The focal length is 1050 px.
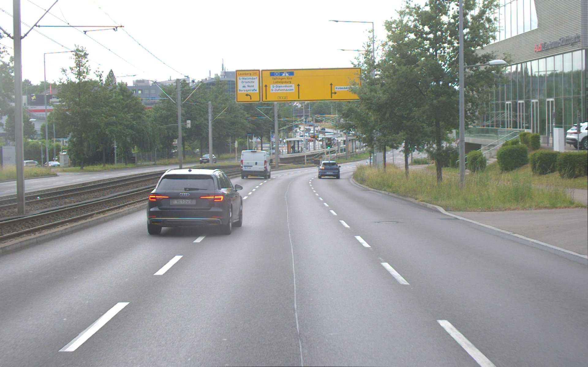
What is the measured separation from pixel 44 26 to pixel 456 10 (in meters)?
17.4

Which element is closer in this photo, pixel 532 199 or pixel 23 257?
pixel 23 257

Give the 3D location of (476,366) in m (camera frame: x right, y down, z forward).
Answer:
(1.42, 1.42, 8.04)

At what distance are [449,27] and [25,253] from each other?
27.3 meters

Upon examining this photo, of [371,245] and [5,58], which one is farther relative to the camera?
[5,58]

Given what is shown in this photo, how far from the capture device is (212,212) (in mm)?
21001

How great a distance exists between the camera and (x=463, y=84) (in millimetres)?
41740

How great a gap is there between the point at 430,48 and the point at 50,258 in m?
30.6

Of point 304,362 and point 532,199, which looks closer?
point 304,362

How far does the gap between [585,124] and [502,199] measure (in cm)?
3525

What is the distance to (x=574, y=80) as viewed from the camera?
79.1 m

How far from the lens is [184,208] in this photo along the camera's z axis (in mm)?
21013

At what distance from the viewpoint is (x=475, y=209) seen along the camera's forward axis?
31816 mm

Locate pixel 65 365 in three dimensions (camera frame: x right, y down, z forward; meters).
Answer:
(-1.71, 1.40, 7.92)

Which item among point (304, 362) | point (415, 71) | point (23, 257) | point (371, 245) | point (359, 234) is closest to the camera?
point (304, 362)

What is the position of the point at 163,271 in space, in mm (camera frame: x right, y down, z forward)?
(-1816, 1285, 14841)

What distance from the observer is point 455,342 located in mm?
9006

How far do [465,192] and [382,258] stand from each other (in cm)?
2015

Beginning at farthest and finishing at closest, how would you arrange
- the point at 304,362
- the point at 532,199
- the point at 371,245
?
the point at 532,199 → the point at 371,245 → the point at 304,362

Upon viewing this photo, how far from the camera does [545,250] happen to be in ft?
60.1

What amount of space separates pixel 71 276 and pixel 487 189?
21442 mm

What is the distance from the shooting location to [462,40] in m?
43.3

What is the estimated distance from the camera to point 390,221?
27336mm
